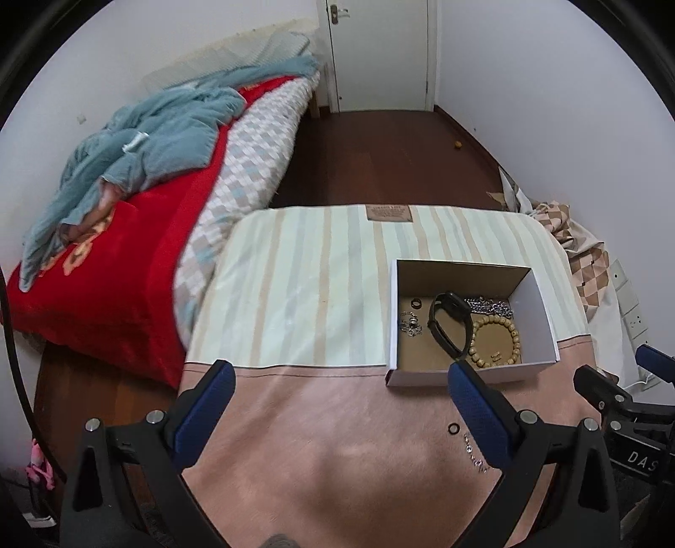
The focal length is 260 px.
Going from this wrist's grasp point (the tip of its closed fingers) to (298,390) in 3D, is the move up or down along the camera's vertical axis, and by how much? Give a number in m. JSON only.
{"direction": "down", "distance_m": 0.080}

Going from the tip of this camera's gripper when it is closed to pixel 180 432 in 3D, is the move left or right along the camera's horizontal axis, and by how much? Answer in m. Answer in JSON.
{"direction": "left", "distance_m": 0.048}

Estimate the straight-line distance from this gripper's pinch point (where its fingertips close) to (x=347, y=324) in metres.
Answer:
0.18

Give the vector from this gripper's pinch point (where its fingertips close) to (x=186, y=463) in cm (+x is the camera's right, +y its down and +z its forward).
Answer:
(-4.8, 2.2, -7.3)

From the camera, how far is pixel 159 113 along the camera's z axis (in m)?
0.62

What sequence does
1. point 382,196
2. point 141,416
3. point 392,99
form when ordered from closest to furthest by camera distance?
point 141,416
point 382,196
point 392,99

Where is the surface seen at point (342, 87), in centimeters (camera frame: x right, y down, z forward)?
(3.3, -169.8, 173.6)

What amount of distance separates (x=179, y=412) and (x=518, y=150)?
1520mm

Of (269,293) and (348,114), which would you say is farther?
(348,114)

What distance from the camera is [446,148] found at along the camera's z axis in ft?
4.72

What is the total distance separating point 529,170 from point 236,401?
1.43m

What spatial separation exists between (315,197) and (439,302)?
102.0cm

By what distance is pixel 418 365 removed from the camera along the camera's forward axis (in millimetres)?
273

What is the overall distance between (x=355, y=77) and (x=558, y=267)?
2188mm

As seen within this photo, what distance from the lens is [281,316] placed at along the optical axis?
12.71 inches

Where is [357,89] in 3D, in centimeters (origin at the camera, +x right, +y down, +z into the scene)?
(15.7, -169.1, 175.4)

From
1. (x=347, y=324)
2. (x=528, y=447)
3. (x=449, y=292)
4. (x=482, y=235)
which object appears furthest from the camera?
(x=482, y=235)

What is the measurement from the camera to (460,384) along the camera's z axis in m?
0.10

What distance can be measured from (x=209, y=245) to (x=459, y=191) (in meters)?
1.22

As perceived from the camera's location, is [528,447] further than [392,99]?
No

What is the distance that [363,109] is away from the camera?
192.6 cm

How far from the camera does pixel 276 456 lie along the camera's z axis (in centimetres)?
22.6

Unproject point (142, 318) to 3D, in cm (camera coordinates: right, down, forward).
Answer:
(-31.4, 5.2, 32.5)

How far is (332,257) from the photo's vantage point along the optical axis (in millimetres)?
369

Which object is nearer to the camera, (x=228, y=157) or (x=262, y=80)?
(x=228, y=157)

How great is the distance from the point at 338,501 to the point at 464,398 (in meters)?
0.21

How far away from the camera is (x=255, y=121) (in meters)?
0.68
